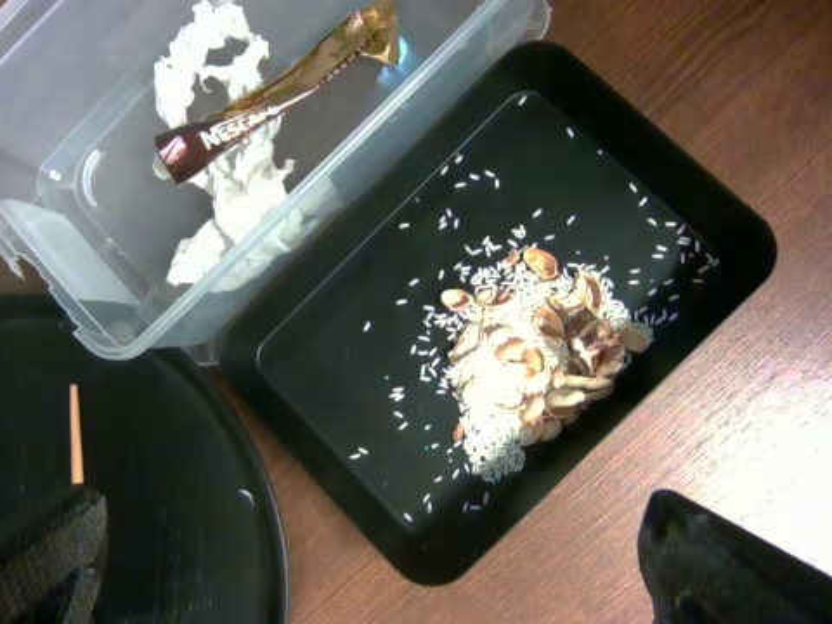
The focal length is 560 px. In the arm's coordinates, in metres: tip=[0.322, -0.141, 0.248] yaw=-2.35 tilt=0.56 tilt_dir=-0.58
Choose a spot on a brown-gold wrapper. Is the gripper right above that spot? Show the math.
Brown-gold wrapper: pixel (281, 96)
Where the gripper would land: (421, 416)
Gap right in the picture ≈ -0.084 m
Gap up in the picture ≈ 0.195 m
Picture right, in the arm's axes = (cos(yaw), sin(yaw)) = (cos(-2.35), sin(-2.35)) = (-0.703, -0.711)
Picture up, in the arm's axes = (-sin(yaw), cos(yaw)) = (0.711, -0.703)
Move = gap right · picture right + gap up · picture up = -0.084 · (-0.703, -0.711) + 0.195 · (0.711, -0.703) = (0.198, -0.077) m
Target = tip + move = (0.322, -0.141) + (0.198, -0.077) = (0.520, -0.218) m
Distance to move = √(0.198² + (-0.077)²) = 0.212 m
Lined up (within 0.02 m)? 0.212 ≥ 0.02, so no
